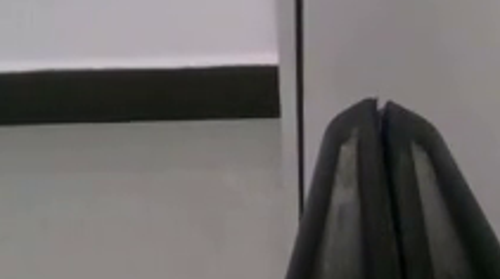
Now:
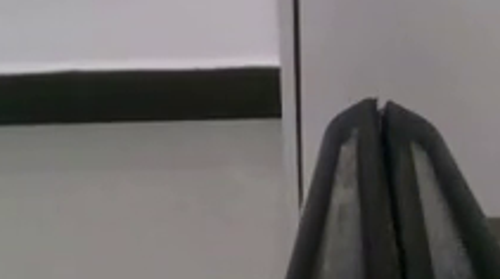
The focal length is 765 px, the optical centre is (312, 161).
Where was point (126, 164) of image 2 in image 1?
[111, 172]
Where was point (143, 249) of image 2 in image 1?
[129, 270]
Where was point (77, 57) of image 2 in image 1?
[54, 56]
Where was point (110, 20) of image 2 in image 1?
[89, 16]
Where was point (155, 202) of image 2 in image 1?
[142, 216]
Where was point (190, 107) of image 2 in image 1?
[180, 108]
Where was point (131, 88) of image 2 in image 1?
[115, 89]
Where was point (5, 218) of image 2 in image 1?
out of view
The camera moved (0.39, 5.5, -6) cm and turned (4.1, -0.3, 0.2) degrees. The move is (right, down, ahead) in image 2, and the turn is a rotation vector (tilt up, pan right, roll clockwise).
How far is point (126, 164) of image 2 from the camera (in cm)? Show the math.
Same point in image 1: (111, 172)
Lens distortion: small
Corrected for the turn = (111, 172) rotated by (-4.1, 0.3, -0.2) degrees = (115, 228)
Shift in y = 228 - 164 = 64 px
Pixels from centre = 228 - 161 = 67 px
Depth = (focal length * move down - pixels from centre * move ahead) / shift = (765 * 5.5 - 67 * (-6)) / 64 = (4207.5 - (-402)) / 64 = 4609.5 / 64 = 72.0 cm
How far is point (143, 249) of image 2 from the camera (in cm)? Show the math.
Same point in image 1: (129, 270)
Lens distortion: small
Corrected for the turn = (129, 270) rotated by (-4.1, 0.3, -0.2) degrees = (131, 327)
Shift in y = 327 - 249 = 78 px
Pixels from centre = 327 - 161 = 166 px
Depth = (focal length * move down - pixels from centre * move ahead) / shift = (765 * 5.5 - 166 * (-6)) / 78 = (4207.5 - (-996)) / 78 = 5203.5 / 78 = 66.7 cm
